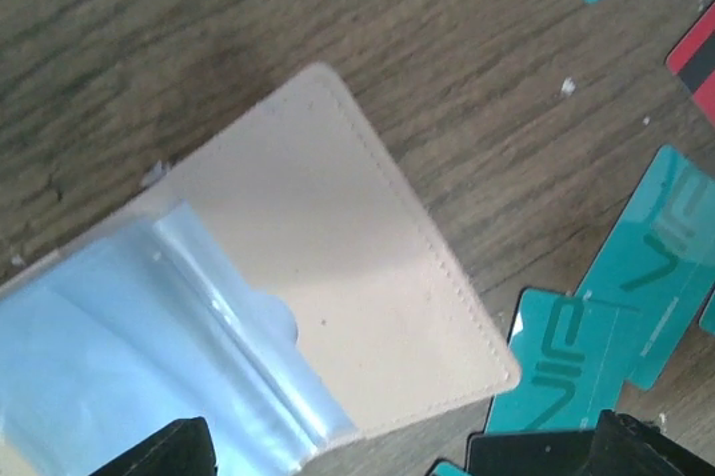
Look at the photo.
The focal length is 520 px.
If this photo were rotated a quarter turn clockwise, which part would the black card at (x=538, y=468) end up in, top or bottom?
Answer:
bottom
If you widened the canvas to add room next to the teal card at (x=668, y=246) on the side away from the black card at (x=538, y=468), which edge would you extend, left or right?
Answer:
right
